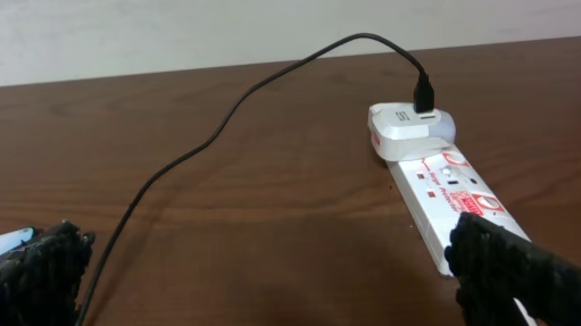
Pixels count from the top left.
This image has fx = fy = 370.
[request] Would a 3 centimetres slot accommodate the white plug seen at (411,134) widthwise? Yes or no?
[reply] no
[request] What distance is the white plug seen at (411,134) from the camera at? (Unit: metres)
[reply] 0.318 metres
